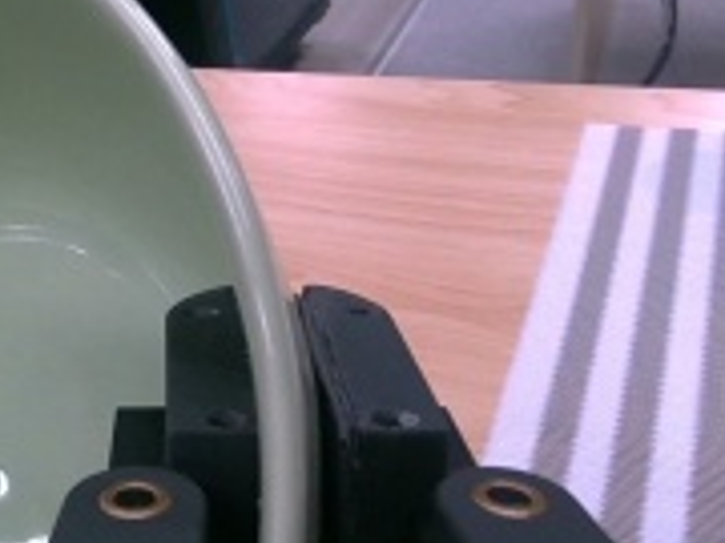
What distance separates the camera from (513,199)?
0.41 m

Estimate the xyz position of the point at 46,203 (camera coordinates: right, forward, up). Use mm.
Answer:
(-56, 150, 12)

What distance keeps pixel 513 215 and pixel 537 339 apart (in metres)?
0.08

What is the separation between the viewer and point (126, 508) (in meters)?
0.07

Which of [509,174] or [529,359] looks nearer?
[529,359]

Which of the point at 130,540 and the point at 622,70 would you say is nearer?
the point at 130,540

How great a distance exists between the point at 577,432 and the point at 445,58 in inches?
68.41

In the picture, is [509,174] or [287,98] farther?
[287,98]

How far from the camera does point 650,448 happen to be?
29.6 centimetres

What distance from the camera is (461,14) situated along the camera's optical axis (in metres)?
2.13

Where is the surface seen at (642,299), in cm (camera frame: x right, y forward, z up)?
(10.2, 35.2, -1.1)

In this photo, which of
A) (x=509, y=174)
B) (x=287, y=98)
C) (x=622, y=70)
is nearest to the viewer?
(x=509, y=174)

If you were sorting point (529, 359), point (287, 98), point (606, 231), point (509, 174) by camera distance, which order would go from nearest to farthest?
point (529, 359)
point (606, 231)
point (509, 174)
point (287, 98)

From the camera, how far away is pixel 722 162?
421 millimetres

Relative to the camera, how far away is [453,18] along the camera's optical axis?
83.57 inches

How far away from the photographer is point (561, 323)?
34.5 cm

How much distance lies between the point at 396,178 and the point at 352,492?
1.198ft

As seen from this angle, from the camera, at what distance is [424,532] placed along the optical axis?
7.4 cm

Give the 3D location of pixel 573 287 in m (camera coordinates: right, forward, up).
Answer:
(0.080, 0.360, -0.007)

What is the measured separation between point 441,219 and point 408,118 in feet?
0.31

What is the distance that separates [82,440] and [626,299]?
0.25m

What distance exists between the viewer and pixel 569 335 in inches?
13.37
